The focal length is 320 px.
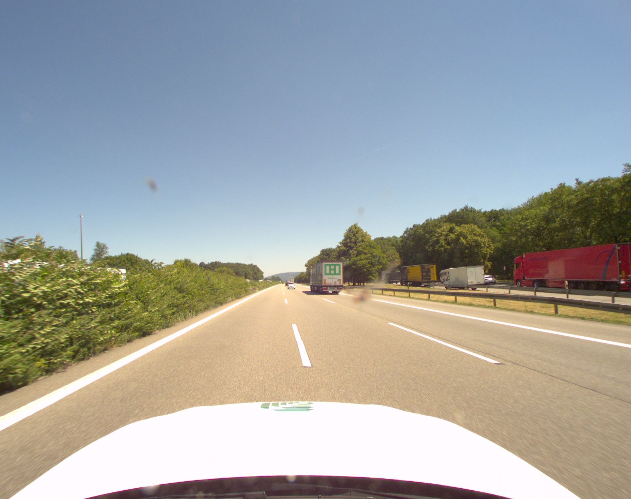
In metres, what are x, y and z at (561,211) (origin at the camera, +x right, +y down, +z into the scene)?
(33.31, -4.85, 48.89)

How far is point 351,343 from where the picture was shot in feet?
26.4

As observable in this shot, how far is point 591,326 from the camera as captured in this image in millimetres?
11040

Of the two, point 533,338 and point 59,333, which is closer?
point 59,333

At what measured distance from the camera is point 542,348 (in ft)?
24.2

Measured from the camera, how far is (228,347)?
285 inches

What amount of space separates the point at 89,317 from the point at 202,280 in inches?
484

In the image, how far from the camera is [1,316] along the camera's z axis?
4853 mm

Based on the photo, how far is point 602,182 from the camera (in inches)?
1484

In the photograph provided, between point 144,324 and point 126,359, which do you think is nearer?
point 126,359

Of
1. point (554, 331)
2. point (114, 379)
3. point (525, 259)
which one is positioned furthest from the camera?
point (525, 259)

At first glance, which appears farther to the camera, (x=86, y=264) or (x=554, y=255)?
(x=554, y=255)

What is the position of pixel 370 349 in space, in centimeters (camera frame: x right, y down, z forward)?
(120, 222, 722)

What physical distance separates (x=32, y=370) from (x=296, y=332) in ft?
21.0

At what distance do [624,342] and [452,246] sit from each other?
75416mm

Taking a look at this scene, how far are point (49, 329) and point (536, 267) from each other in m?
44.5

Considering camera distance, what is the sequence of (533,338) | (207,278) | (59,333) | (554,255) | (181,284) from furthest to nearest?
(554,255), (207,278), (181,284), (533,338), (59,333)

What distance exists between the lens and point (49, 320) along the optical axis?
5562mm

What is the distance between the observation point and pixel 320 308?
18.5m

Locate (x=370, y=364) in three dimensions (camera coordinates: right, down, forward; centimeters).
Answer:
(98, 209, 591)

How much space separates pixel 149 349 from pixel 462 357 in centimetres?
676

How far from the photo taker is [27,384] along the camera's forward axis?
4403mm

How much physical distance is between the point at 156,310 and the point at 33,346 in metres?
5.84
